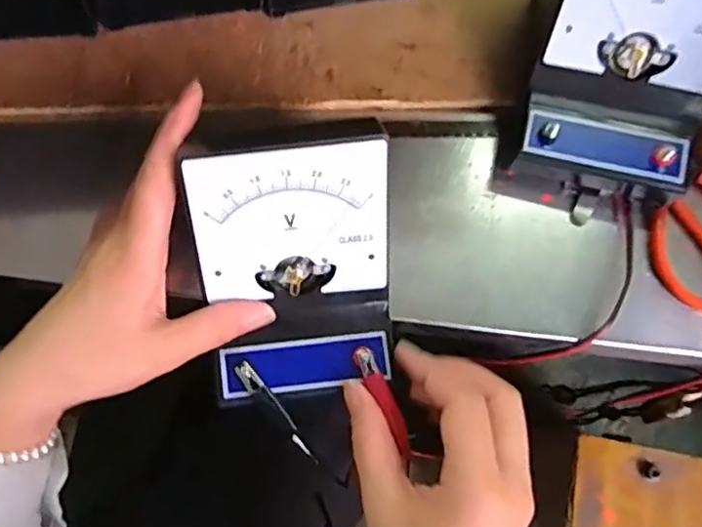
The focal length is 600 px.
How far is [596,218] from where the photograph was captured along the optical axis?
0.370 metres

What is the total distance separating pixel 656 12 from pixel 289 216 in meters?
0.223

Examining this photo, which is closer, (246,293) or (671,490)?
(246,293)

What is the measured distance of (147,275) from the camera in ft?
0.902

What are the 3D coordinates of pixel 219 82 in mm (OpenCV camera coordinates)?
(-81, -111, 360)

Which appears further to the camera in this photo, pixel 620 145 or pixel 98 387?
pixel 620 145

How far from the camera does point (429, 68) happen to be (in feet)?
1.238

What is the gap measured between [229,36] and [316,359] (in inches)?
8.32

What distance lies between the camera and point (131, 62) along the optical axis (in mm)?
359

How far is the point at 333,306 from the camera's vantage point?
0.309 m

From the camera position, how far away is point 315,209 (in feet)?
0.923

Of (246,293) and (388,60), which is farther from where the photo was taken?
(388,60)

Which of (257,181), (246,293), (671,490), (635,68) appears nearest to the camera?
(257,181)

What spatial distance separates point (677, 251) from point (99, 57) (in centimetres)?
36.5

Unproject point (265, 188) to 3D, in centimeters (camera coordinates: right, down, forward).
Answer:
(-4.0, -3.4, 27.1)

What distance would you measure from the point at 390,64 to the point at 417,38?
2.6 centimetres

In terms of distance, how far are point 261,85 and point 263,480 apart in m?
0.298

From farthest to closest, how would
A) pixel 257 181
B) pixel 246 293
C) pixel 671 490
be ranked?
pixel 671 490
pixel 246 293
pixel 257 181

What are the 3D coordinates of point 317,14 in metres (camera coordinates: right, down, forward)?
(-0.022, -0.161, 0.387)

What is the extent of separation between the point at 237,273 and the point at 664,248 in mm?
245

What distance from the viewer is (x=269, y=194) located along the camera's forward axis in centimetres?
27.3

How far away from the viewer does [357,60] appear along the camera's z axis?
0.376 m

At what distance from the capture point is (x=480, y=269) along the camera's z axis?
35.5 cm
